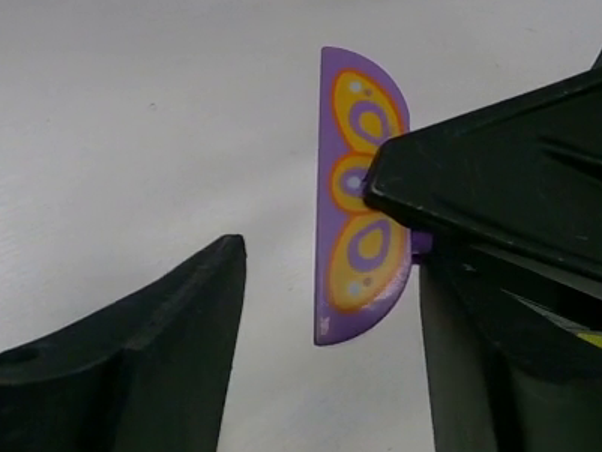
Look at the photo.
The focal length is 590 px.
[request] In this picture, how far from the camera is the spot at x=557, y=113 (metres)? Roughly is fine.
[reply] 0.11 m
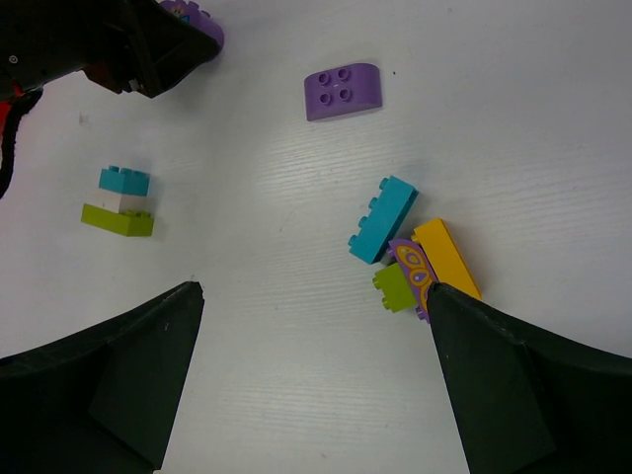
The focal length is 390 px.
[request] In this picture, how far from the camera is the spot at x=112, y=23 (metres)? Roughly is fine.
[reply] 0.26 m
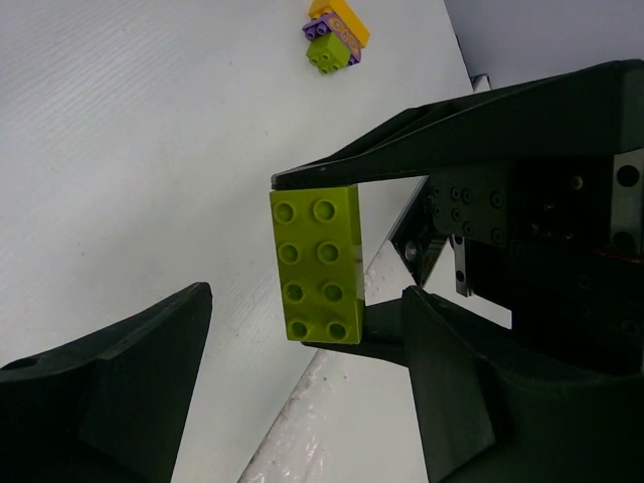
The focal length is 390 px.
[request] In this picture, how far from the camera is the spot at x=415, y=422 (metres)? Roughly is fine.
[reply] 0.63 m
